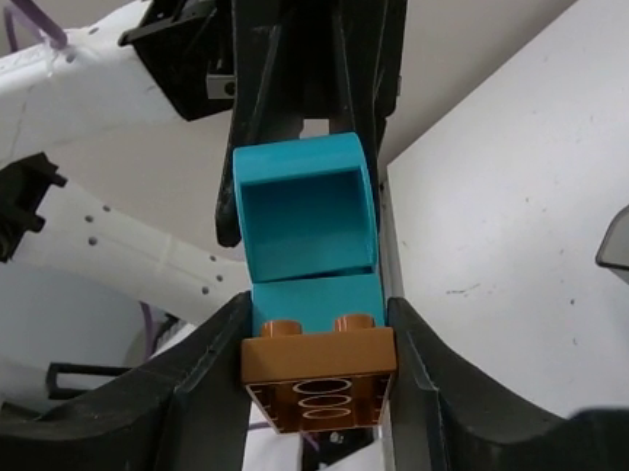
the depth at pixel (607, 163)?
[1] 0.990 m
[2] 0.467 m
[2]
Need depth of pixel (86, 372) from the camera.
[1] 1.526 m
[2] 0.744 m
[1]
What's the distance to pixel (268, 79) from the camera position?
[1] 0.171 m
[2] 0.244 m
[1]
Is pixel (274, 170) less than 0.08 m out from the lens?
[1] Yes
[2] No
[2]
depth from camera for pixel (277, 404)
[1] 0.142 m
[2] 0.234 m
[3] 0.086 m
[1]
